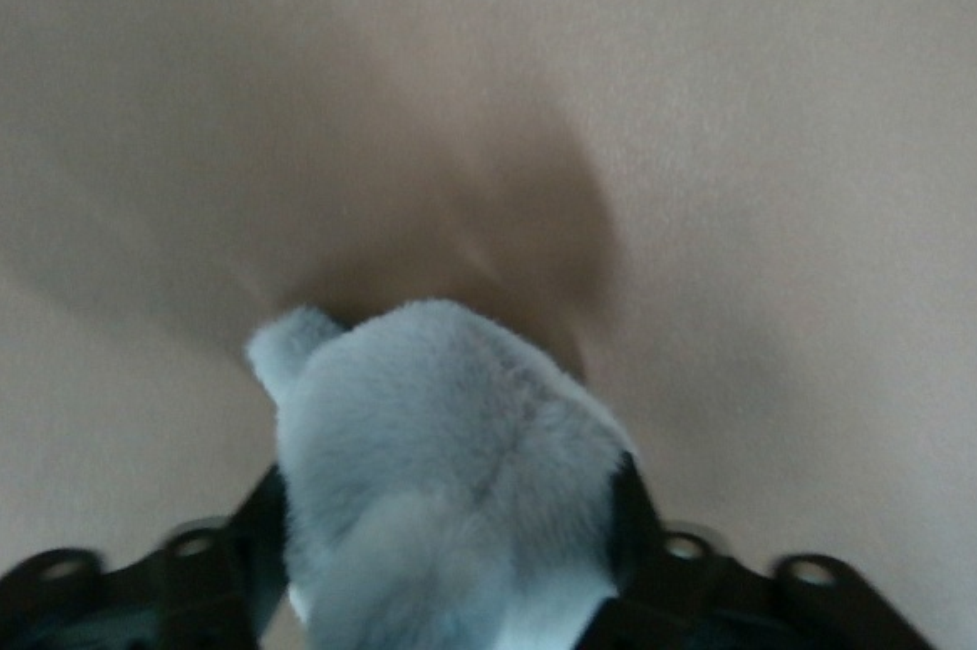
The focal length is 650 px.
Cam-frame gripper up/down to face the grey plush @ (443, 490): Up.
